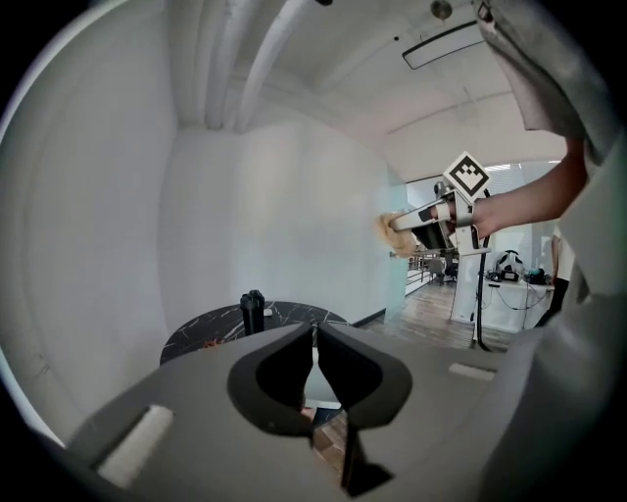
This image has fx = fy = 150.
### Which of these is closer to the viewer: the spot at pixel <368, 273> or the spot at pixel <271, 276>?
spot at pixel <271, 276>

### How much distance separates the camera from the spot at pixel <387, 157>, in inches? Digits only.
80.3

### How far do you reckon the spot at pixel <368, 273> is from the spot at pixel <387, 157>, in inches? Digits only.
75.1

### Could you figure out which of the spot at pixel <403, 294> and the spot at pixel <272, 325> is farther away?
spot at pixel <403, 294>

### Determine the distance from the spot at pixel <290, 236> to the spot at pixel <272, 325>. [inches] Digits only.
27.3

